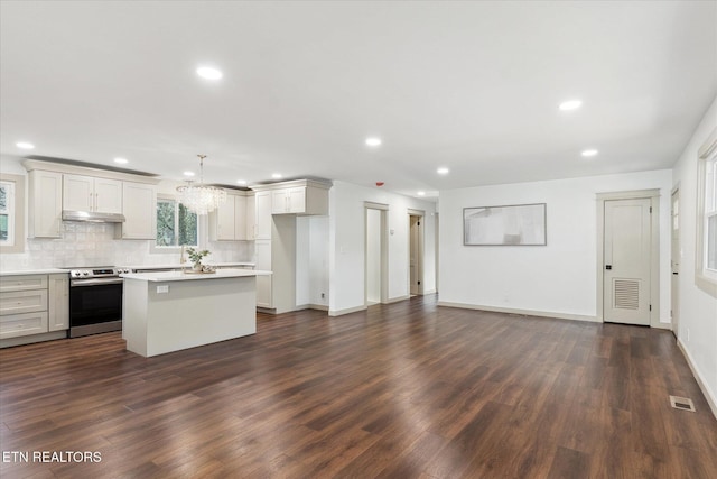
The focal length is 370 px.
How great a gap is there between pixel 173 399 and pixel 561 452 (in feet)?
9.45

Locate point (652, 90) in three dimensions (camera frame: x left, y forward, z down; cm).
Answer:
(-223, 284, -113)

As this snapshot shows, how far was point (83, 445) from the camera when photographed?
2363mm

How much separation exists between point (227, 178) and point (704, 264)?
652 cm

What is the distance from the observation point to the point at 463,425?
2.64 meters

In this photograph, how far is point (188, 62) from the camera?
8.00 feet

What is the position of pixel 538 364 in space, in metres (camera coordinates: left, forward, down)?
(-1.93, 4.02, 1.34)

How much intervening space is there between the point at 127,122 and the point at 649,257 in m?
7.22

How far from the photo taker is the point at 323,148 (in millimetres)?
4562

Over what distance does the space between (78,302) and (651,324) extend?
8424 mm

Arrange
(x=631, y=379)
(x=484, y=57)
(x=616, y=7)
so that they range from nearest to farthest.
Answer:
(x=616, y=7), (x=484, y=57), (x=631, y=379)

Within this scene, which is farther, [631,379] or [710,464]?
[631,379]

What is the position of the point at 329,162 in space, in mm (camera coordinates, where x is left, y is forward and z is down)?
(404, 5285, -1093)

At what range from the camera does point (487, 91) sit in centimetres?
287

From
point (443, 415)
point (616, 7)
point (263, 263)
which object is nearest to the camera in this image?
point (616, 7)

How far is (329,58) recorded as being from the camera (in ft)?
7.86

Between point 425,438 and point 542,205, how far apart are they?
541 cm

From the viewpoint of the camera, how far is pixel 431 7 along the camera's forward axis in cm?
186

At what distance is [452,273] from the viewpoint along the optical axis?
303 inches

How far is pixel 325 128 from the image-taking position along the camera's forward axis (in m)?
3.78

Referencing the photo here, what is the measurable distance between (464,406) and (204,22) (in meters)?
3.13

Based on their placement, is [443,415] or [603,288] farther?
[603,288]

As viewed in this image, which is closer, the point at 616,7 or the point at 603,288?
the point at 616,7
